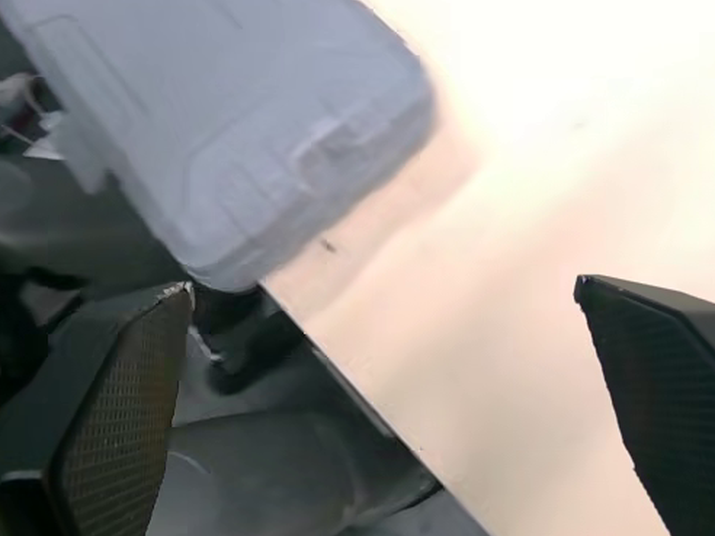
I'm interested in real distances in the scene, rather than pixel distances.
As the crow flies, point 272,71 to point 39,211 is 25.9 centimetres.
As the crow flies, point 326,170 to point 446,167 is 5.5 centimetres.
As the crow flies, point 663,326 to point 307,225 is 15.8 centimetres.
